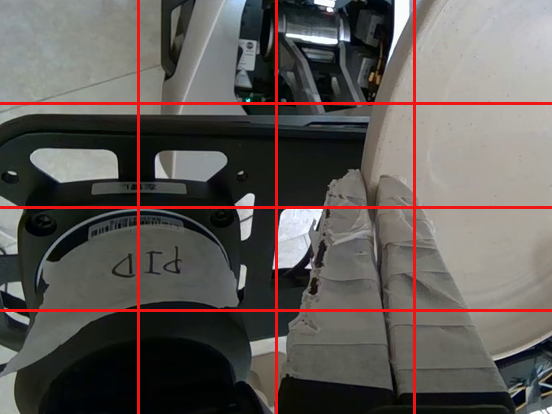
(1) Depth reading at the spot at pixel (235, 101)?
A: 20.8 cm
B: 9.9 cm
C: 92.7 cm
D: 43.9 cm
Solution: C
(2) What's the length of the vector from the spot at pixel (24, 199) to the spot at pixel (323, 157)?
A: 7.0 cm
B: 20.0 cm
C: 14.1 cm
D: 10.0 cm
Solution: C
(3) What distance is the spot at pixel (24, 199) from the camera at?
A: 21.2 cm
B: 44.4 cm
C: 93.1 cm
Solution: A
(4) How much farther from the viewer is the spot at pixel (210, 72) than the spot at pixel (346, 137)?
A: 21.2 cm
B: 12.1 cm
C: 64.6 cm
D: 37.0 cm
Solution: C
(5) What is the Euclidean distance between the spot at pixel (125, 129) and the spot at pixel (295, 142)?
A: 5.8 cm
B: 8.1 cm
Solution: B
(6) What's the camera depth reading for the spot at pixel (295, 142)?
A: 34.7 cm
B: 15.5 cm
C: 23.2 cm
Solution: C
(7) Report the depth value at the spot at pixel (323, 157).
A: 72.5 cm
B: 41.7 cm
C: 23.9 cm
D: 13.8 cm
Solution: C
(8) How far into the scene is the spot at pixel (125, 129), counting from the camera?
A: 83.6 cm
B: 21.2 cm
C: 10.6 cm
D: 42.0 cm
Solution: B
